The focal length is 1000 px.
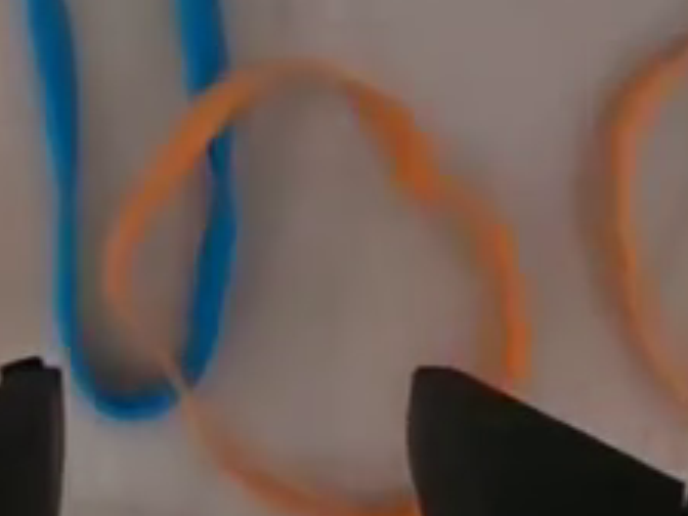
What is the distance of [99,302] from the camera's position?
0.124m

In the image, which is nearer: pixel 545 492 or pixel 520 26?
pixel 545 492

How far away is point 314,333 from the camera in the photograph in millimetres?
132

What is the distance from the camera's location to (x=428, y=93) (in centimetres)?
12.9

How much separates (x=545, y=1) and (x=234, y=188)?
45 millimetres

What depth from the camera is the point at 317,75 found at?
0.410ft

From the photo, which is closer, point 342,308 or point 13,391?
point 13,391

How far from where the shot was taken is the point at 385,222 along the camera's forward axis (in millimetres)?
131

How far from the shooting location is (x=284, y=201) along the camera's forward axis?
0.417ft

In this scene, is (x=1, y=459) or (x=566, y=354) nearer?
(x=1, y=459)

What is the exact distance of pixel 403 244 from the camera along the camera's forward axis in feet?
0.434

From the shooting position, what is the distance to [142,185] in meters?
0.122

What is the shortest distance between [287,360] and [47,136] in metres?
0.042

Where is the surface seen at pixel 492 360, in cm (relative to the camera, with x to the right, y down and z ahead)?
(1.9, 1.4, 13.8)

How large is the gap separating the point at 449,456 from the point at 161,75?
57 mm

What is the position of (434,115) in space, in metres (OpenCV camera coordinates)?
(0.011, -0.018, 0.130)

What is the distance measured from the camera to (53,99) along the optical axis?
11.7 centimetres

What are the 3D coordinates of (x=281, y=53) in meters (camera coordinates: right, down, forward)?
(-0.008, -0.025, 0.123)
